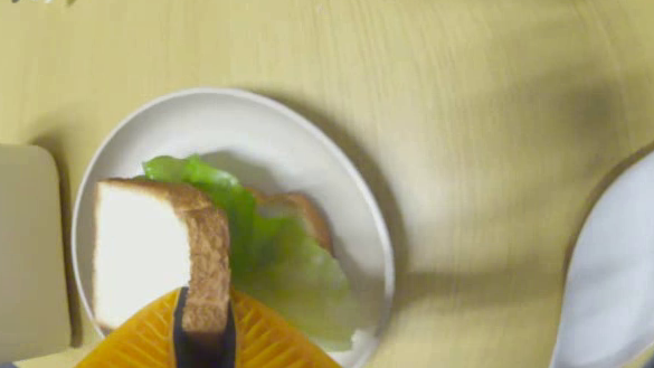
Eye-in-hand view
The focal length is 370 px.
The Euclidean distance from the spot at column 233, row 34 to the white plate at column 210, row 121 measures 70 mm.
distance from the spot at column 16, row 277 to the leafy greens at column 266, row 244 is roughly 225 mm
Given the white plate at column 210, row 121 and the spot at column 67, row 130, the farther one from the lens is the spot at column 67, row 130.
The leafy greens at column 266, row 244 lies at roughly 162 mm from the camera.
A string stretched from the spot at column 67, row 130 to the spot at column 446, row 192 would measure 310 mm.
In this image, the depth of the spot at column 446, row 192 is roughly 176 mm.
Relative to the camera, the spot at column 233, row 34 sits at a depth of 209 mm.
